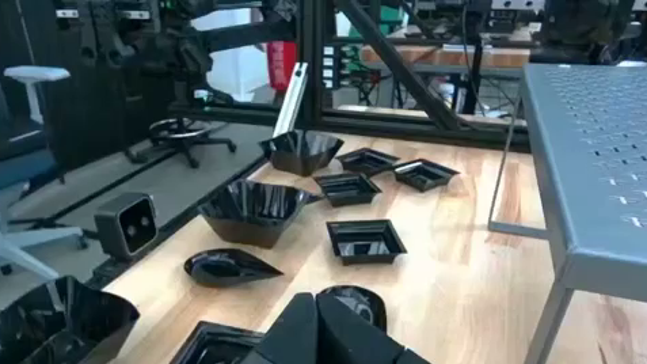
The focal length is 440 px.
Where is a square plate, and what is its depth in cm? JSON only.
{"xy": [366, 242], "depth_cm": 40.0}
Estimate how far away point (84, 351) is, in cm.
26.8
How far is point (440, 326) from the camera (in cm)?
31.4
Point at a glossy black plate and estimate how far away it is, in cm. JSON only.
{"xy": [421, 171], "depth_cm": 54.4}
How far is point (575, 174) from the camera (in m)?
0.155
